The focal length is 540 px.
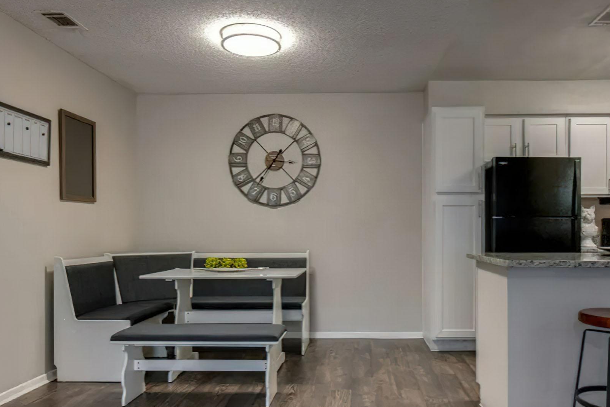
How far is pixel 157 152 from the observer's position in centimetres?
546

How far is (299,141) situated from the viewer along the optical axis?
5.34m

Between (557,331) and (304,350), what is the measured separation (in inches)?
93.6

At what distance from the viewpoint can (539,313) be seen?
2.61m

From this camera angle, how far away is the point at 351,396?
10.9 ft

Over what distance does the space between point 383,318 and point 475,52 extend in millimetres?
2566

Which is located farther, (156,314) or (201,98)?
(201,98)

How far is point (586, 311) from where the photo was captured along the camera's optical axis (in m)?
2.35

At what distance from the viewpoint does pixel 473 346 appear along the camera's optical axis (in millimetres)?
4658

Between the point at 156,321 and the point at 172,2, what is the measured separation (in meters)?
2.32

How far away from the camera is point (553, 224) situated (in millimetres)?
4311

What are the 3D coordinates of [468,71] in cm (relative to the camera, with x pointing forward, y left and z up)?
(462, -139, 112)

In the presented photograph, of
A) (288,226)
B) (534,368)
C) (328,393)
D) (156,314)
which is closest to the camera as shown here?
(534,368)

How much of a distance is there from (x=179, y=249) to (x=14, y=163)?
6.98 feet

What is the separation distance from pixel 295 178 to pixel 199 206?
3.27 ft

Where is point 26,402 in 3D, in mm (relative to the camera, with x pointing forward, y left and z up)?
(3234, 1664, -1191)

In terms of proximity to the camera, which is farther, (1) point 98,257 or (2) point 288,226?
(2) point 288,226

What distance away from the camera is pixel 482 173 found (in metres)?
4.68

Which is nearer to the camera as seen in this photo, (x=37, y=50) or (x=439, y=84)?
(x=37, y=50)

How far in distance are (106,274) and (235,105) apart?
2106 mm

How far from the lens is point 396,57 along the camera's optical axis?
4.17 metres

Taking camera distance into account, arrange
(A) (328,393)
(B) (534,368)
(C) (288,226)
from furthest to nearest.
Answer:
1. (C) (288,226)
2. (A) (328,393)
3. (B) (534,368)

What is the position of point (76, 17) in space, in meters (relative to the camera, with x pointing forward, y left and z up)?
(3.41, 1.41, 1.14)
